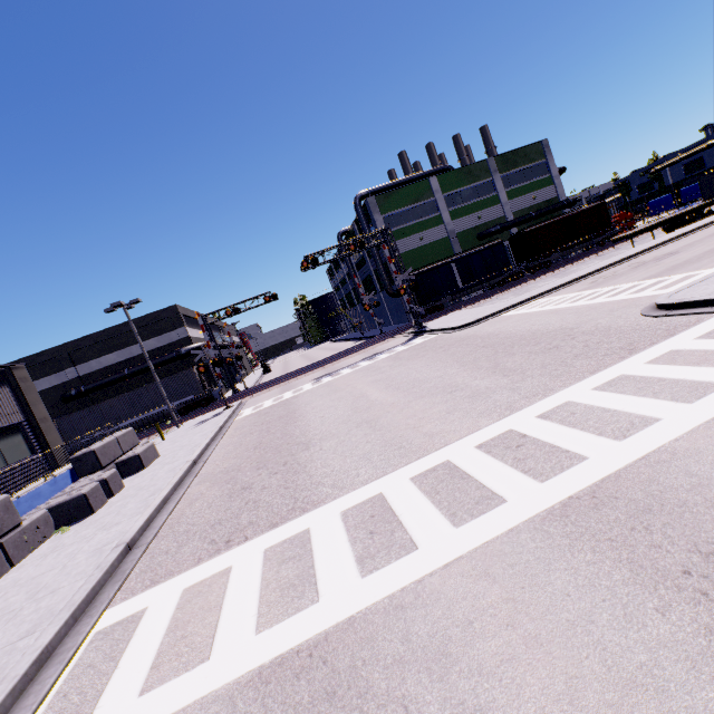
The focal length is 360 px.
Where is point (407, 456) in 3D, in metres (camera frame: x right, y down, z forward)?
(1.07, 2.11, 7.55)

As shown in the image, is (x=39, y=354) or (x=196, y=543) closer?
(x=196, y=543)

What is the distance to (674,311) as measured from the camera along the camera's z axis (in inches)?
390

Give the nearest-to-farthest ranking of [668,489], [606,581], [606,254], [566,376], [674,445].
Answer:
[606,581]
[668,489]
[674,445]
[566,376]
[606,254]

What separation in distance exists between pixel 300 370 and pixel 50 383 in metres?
24.5

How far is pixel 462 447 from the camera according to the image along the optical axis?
700cm

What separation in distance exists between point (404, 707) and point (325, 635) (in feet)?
4.12

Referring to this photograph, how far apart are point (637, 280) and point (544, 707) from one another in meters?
19.0

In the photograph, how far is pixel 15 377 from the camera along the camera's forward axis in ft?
51.4

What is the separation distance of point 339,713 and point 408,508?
2866mm

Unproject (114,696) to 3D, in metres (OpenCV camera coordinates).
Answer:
(-2.88, 4.03, 4.23)

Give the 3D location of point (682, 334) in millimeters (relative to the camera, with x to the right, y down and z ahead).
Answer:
(7601, -535, 8344)

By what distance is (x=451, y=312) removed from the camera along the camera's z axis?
111ft

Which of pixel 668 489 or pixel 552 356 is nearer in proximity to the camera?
pixel 668 489

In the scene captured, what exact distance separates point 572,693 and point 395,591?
1.93 m

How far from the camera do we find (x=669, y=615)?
9.38ft

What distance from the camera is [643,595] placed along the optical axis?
3084mm

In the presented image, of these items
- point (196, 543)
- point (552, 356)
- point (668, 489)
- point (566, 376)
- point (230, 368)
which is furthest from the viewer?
point (230, 368)

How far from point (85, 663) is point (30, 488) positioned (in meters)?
11.5

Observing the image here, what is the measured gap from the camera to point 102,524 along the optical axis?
10.2 metres

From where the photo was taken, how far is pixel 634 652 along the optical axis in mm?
2713

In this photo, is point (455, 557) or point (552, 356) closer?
point (455, 557)

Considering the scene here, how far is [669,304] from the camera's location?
1013cm
